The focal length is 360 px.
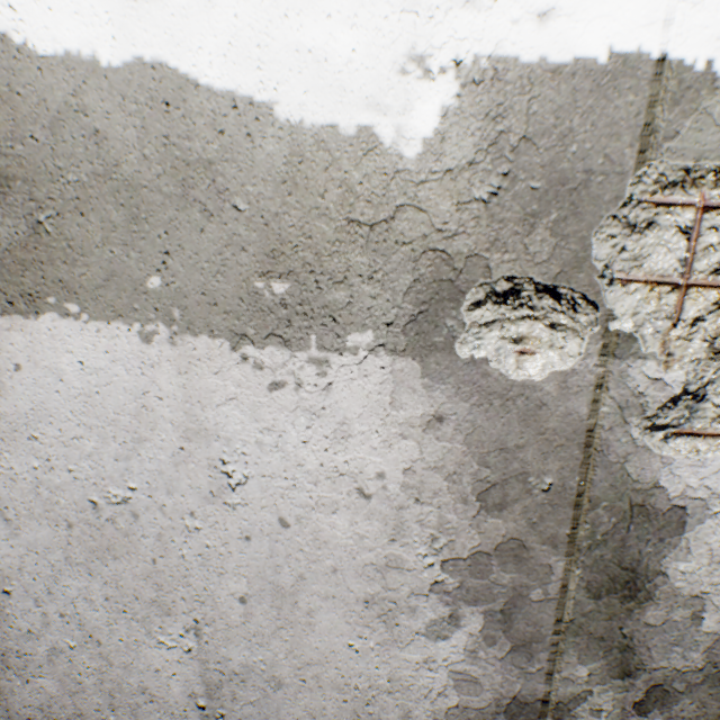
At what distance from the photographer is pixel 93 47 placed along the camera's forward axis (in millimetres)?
578

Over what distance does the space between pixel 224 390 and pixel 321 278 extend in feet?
0.91

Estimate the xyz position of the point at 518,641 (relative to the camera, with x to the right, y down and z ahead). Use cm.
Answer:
(32, 56, 72)

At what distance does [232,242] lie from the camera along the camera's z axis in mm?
623

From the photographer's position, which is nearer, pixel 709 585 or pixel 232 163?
pixel 232 163

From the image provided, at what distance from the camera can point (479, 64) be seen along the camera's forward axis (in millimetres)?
544

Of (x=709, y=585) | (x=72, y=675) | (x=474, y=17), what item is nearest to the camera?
(x=474, y=17)

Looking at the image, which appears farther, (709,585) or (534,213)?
(709,585)

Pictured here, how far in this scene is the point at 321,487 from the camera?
693 mm

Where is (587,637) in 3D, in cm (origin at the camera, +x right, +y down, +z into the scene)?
(45, 54, 71)

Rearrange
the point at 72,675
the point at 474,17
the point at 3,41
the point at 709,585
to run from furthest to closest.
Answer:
the point at 72,675 → the point at 709,585 → the point at 3,41 → the point at 474,17

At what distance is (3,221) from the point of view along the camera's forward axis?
65cm

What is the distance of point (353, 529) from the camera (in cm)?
70

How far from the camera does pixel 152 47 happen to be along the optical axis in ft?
1.88

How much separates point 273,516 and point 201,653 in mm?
369

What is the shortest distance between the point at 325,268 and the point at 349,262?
42 millimetres

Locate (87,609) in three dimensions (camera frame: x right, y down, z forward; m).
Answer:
(-0.59, 0.54, 0.78)

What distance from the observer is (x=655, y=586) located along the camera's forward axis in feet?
2.23

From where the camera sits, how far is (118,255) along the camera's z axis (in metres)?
0.64

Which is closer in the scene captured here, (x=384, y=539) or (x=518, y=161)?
(x=518, y=161)

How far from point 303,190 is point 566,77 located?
432 millimetres

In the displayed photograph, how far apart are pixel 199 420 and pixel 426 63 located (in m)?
0.71

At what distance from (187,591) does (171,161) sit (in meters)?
0.83
